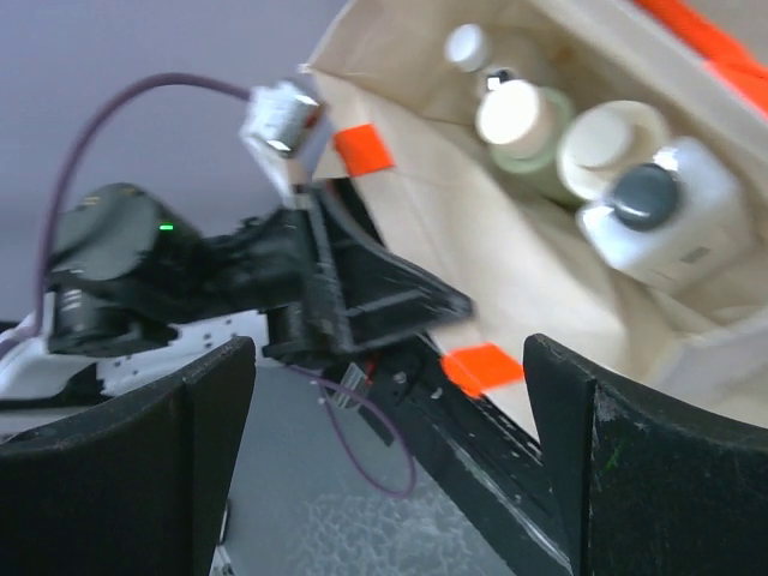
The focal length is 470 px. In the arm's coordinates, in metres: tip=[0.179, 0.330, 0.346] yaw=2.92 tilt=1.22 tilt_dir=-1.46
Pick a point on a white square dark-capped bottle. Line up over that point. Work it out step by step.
White square dark-capped bottle: pixel (654, 210)
Spot straight below the gripper: (655, 370)
Offset right in the picture ≈ 0.050 m
Offset up in the picture ≈ 0.076 m
Picture right, in the arm's axes = (cos(yaw), sin(yaw)) = (cos(2.92), sin(2.92)) = (-0.976, 0.220)
Picture up, in the arm's axes = (-sin(yaw), cos(yaw)) = (-0.220, -0.976)
Move = offset right · picture right + offset up · picture up = 0.050 · (-0.976, 0.220) + 0.076 · (-0.220, -0.976) = (-0.066, -0.063) m
Goal = tip + move = (0.179, 0.330) + (-0.066, -0.063) = (0.113, 0.267) m
Distance to move = √((-0.066)² + (-0.063)²) = 0.091 m
Lined up before the move (within 0.02 m)? 0.091 ≥ 0.02, so no
